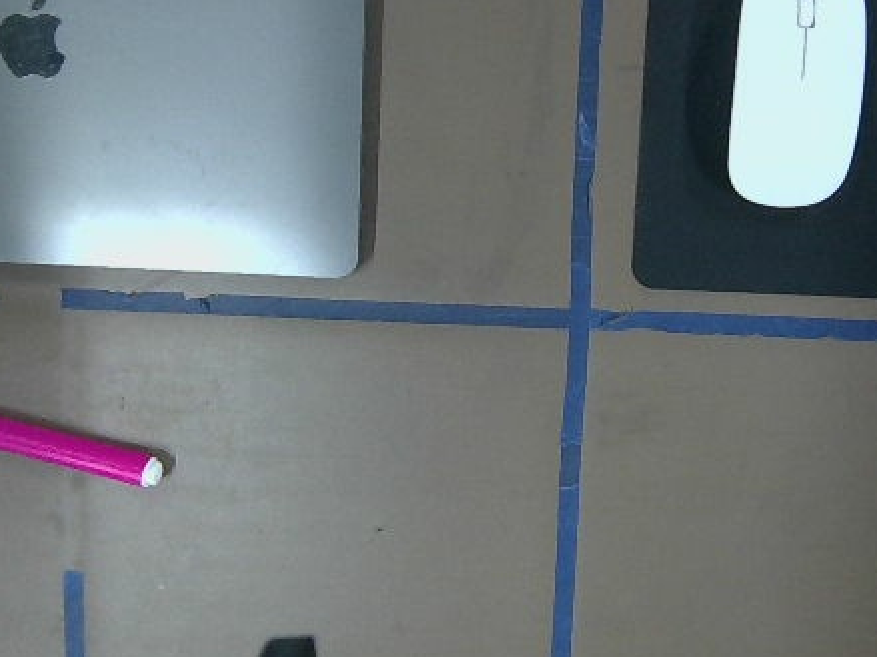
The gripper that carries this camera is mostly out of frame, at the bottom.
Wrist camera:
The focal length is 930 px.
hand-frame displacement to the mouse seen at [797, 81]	0.11 m right, 0.13 m up, 0.27 m forward.
